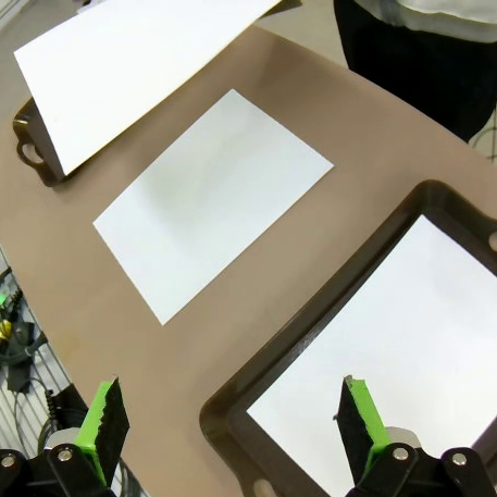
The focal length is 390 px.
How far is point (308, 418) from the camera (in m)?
0.40
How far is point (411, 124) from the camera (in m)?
0.45
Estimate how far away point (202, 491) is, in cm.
41.6
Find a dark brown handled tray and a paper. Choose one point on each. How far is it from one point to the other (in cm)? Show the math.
Dark brown handled tray: at (246, 448), depth ≈ 41.0 cm
Paper: at (234, 173), depth ≈ 51.2 cm
Difference in the image plane ≈ 33.0 cm
Depth difference = 51.2 - 41.0 = 10.2 cm
Distance = sqrt(difference in the image plane^2 + depth difference^2) = sqrt(33.0^2 + 10.2^2) = 34.5 cm
